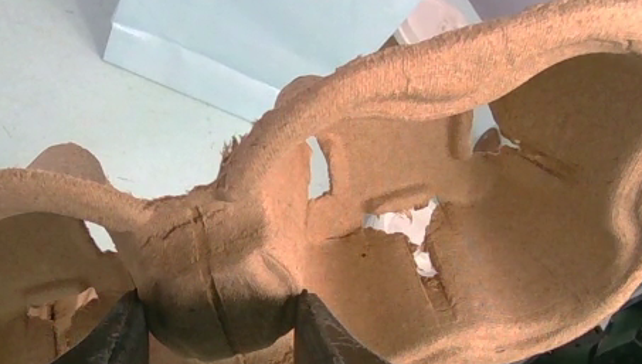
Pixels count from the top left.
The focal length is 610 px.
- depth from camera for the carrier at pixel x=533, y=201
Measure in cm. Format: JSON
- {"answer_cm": 16.8}
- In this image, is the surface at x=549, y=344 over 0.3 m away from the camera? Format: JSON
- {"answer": false}
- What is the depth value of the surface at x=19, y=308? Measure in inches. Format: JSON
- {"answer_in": 5.6}
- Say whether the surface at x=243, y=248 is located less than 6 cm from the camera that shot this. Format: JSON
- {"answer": false}
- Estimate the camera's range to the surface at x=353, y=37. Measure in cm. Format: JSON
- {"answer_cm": 51.3}
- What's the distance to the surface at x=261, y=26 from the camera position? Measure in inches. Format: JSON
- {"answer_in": 20.0}
